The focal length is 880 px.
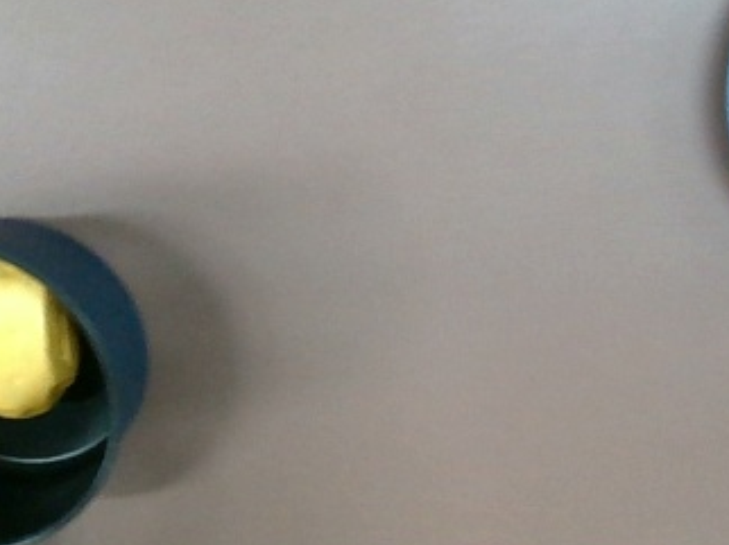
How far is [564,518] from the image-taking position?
529 millimetres

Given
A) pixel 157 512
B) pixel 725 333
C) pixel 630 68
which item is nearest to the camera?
pixel 630 68

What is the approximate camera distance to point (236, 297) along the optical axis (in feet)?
1.655

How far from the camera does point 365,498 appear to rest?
1.742 ft

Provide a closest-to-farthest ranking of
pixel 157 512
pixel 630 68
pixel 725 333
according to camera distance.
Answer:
pixel 630 68
pixel 725 333
pixel 157 512

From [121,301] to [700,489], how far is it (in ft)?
1.172

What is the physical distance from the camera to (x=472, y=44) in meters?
0.467

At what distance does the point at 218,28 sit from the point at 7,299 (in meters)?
0.182

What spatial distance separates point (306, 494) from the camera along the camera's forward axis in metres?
0.532

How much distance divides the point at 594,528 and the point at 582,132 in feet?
0.783

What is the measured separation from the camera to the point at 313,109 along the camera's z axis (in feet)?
1.569

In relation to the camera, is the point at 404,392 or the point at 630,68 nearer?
the point at 630,68

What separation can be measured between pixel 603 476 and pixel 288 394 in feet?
0.636

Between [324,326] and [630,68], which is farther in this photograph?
[324,326]

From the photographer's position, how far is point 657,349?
0.503 meters

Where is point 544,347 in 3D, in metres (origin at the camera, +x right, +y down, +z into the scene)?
(0.104, 0.043, 0.505)

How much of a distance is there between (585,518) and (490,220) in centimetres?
19.4

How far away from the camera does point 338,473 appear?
0.528 m

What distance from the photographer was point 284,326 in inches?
19.98

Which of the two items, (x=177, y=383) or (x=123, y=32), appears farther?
(x=177, y=383)

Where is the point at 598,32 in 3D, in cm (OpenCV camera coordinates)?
(12.4, -12.7, 46.3)

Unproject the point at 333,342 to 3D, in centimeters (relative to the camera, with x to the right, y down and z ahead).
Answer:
(-1.8, 4.1, 50.9)
